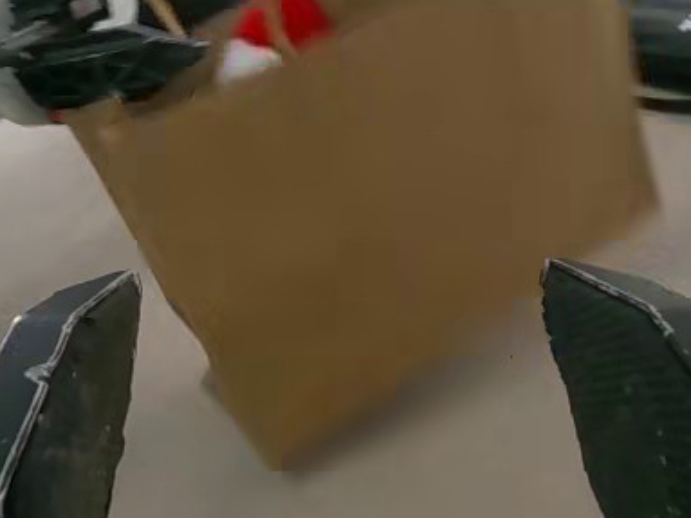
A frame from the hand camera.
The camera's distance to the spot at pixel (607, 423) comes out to 0.09 metres.
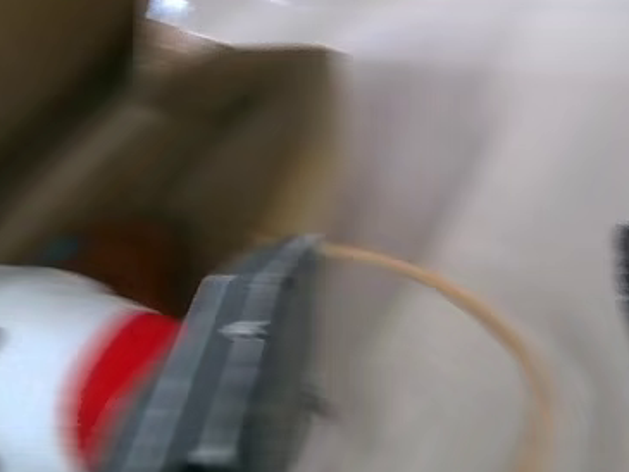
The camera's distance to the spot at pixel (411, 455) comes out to 0.18 metres.
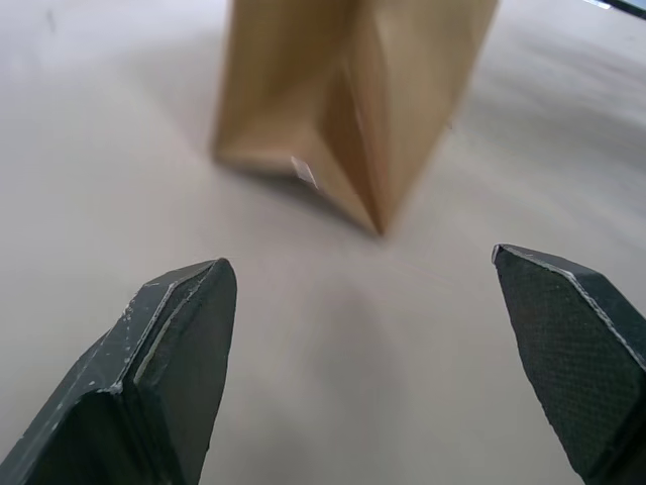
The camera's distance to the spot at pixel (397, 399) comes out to 0.11 metres.
